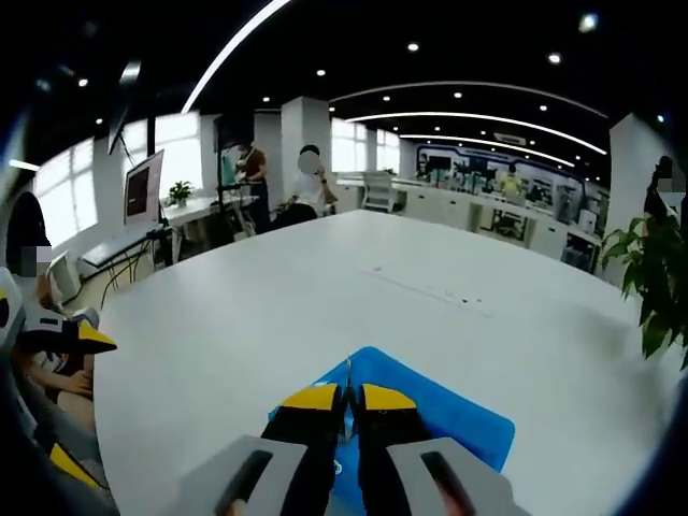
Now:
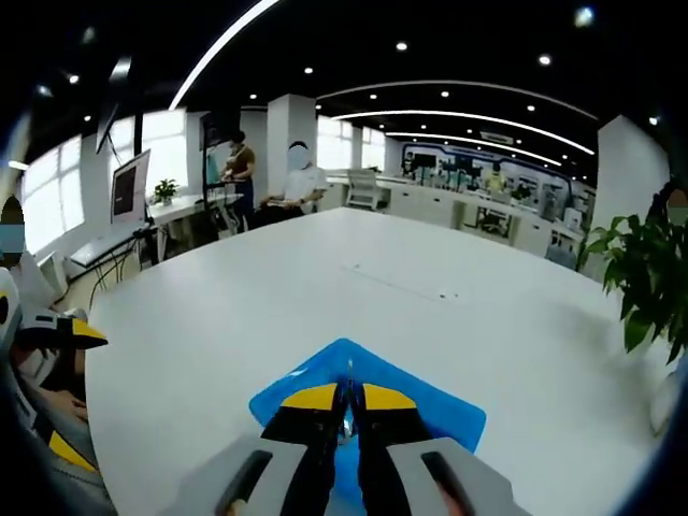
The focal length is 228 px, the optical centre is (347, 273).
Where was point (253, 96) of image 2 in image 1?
[266, 98]
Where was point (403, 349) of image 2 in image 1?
[427, 357]
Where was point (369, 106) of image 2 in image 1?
[382, 108]
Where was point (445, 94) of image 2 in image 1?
[458, 95]
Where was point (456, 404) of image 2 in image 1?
[485, 416]
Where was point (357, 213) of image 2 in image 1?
[373, 215]
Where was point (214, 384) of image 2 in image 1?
[228, 392]
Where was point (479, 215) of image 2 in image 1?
[495, 218]
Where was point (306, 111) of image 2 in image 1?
[320, 113]
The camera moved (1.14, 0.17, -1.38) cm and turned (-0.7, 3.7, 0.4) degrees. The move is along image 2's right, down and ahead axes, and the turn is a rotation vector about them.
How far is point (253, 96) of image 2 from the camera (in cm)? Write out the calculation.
In image 1: (266, 98)
Lens distortion: too large to triangulate
Estimated depth ≈ 282.5 cm
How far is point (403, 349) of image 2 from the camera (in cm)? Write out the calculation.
In image 1: (427, 357)
Lens distortion: too large to triangulate
Estimated depth ≈ 29.2 cm
